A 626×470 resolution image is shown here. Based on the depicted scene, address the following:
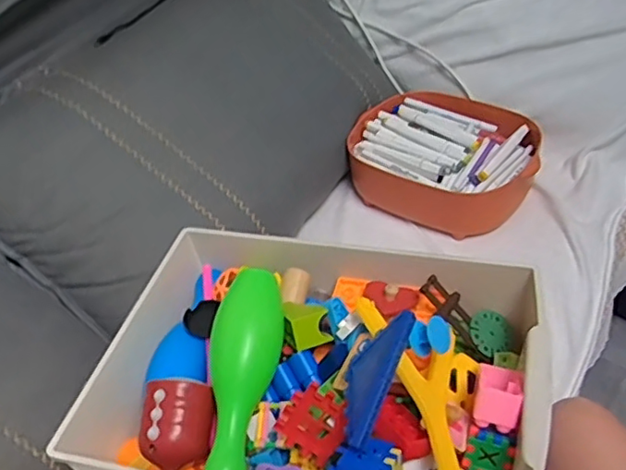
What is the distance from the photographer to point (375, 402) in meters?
0.492

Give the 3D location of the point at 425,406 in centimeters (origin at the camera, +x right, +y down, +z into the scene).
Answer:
(9.5, 14.6, 50.3)

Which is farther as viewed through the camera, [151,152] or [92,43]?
[92,43]

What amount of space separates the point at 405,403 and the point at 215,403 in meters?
0.171

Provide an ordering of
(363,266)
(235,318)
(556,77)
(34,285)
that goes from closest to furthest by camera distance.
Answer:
(235,318) → (363,266) → (34,285) → (556,77)

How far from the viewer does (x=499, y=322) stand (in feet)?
2.087

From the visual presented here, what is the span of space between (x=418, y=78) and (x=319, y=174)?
29.1cm

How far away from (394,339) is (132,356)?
0.349 m

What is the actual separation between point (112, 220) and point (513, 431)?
52.6 centimetres

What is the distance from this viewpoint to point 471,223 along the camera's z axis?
2.806 feet

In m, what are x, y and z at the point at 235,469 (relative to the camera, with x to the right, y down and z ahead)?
(-0.065, 0.199, 0.506)

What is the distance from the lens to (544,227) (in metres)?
0.843

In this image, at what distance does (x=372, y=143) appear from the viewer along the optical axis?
93.3 cm

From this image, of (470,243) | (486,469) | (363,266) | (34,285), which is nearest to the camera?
(486,469)

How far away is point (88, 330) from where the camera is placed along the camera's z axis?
76.2cm

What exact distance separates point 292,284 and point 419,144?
0.366 m

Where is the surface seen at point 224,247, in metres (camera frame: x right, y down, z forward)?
(-0.101, 0.016, 0.701)

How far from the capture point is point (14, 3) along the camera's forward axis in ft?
2.563

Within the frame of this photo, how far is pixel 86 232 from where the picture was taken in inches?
29.70

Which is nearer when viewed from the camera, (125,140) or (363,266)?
(363,266)

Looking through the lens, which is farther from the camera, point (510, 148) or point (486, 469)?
point (510, 148)

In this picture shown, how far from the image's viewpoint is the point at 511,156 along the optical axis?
881mm

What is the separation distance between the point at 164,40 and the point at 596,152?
0.658 metres
